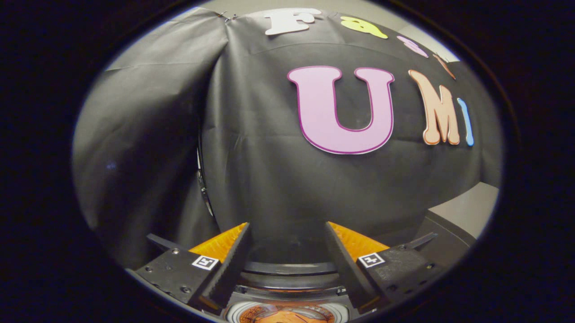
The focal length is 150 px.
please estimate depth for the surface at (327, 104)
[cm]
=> 32.1 centimeters
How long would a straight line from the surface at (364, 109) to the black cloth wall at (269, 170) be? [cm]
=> 30.0 centimeters
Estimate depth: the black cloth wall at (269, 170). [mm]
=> 355 millimeters
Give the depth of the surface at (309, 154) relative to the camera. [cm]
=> 34.7 centimeters
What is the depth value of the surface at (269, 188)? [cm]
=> 36.0 centimeters
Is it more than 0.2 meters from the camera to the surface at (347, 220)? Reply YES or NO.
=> YES
